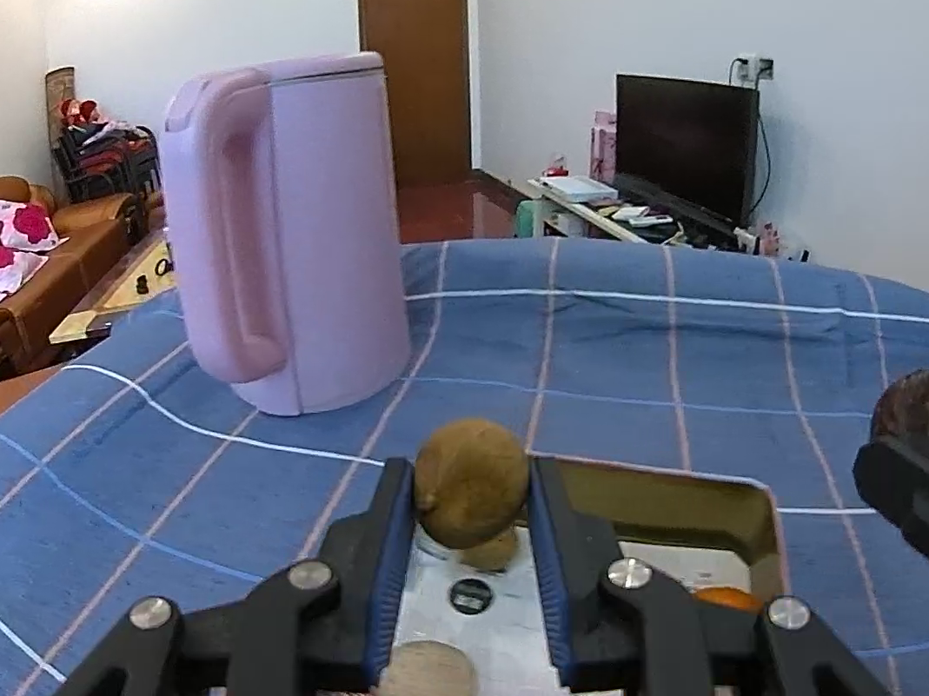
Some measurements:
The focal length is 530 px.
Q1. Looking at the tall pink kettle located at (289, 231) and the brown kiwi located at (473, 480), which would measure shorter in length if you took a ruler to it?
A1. brown kiwi

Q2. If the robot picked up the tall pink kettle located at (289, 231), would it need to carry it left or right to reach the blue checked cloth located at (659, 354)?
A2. right

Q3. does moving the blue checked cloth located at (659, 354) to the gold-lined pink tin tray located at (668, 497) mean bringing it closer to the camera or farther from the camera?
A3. closer

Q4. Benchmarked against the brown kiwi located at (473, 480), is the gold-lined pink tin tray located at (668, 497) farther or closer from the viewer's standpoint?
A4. farther

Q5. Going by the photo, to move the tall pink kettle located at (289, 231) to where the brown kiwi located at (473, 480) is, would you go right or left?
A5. right

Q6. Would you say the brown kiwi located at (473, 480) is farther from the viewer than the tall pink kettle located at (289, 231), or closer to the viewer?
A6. closer

